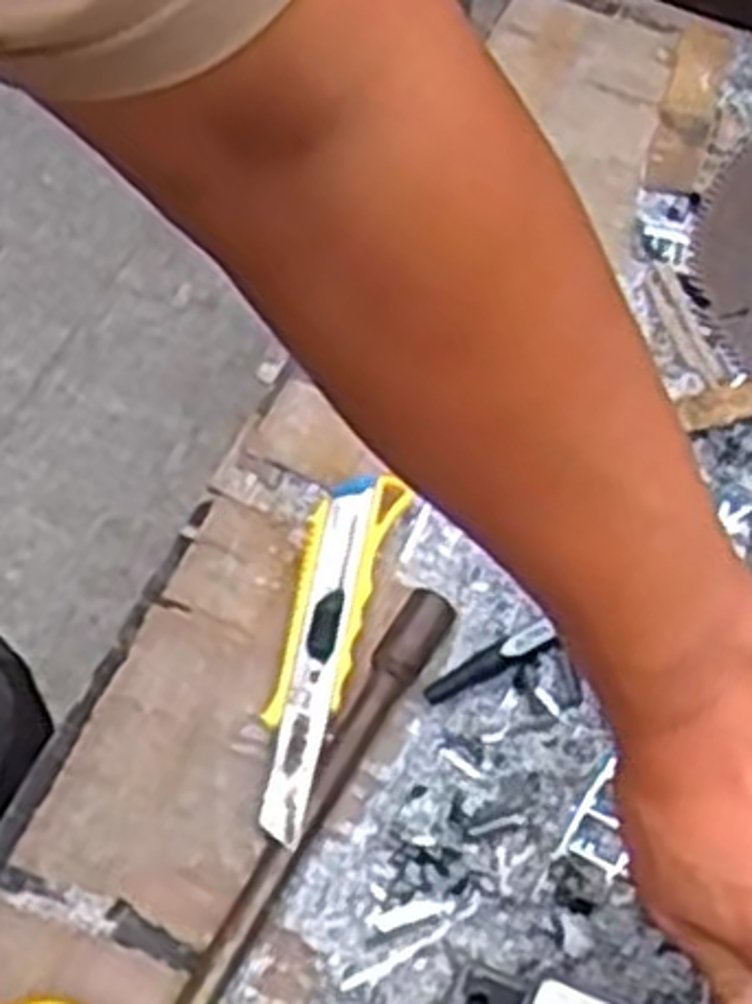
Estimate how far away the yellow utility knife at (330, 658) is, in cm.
66.7
